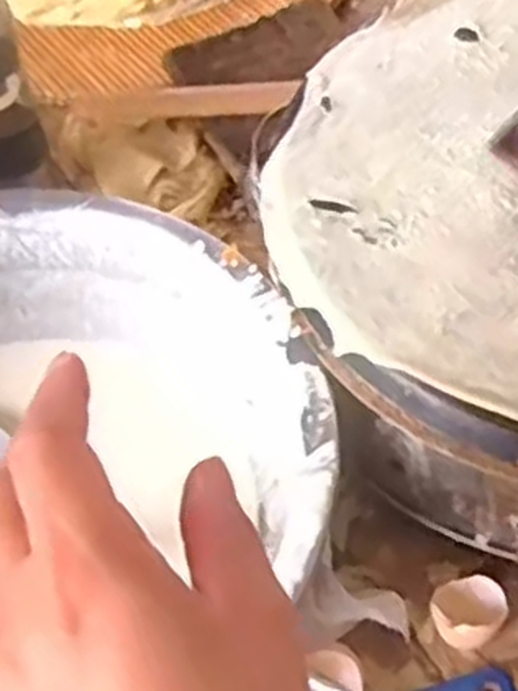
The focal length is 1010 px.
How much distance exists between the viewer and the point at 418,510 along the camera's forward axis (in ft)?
1.862

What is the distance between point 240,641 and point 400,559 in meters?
0.376

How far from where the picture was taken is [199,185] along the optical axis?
76.1 cm

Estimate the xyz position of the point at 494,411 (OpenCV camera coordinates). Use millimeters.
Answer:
(110, 31, 467)

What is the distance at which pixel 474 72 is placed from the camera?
60.2cm

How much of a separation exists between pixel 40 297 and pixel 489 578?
0.331m

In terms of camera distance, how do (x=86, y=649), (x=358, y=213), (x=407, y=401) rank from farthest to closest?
(x=358, y=213)
(x=407, y=401)
(x=86, y=649)

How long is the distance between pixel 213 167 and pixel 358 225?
26.2 cm

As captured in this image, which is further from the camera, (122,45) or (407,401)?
(122,45)

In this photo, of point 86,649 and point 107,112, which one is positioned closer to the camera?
point 86,649

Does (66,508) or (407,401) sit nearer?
(66,508)

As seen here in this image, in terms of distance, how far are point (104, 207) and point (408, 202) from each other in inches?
7.37

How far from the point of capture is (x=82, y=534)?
232mm

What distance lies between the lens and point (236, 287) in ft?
1.932

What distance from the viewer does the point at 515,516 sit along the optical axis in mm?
526

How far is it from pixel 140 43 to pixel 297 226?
380 millimetres

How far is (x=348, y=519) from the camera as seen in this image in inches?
23.69

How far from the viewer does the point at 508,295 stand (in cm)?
50.6

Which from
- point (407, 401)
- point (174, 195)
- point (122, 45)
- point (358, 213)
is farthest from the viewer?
point (122, 45)

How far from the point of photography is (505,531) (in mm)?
542

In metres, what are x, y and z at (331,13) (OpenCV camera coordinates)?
(0.061, -0.273, 0.842)

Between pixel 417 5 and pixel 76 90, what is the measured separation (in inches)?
11.99

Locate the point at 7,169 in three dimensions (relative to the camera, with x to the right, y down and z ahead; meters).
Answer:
(-0.172, -0.121, 0.720)
